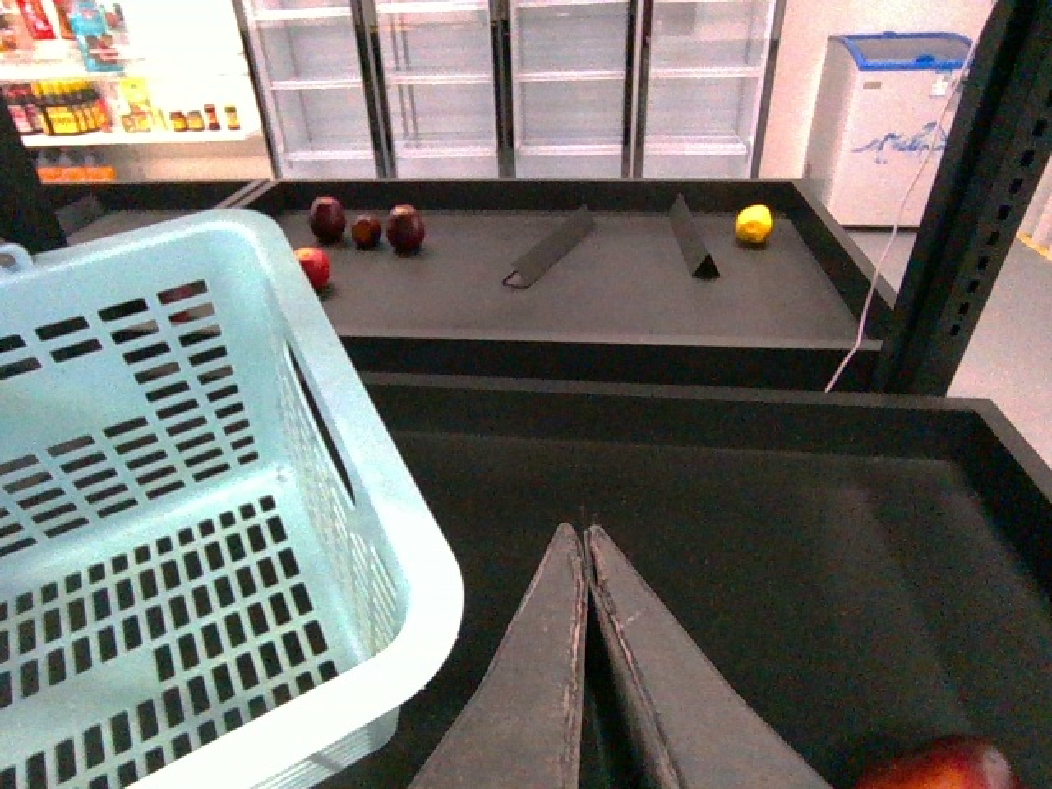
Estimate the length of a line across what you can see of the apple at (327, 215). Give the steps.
Physical size ≈ 9.0 cm
Opposite edges: (327, 196), (327, 242)
Size in pixels = 242 - 196 = 46 px
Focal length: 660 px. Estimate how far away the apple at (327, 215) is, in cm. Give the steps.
Depth = focal length * physical size / size in pixels = 660 * 9.0 / 46 = 129.1 cm
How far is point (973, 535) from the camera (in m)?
0.638
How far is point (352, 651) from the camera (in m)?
0.372
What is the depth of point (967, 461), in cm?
70.3
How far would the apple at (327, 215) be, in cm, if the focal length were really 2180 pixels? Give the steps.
Depth = focal length * physical size / size in pixels = 2180 * 9.0 / 46 = 426.5 cm
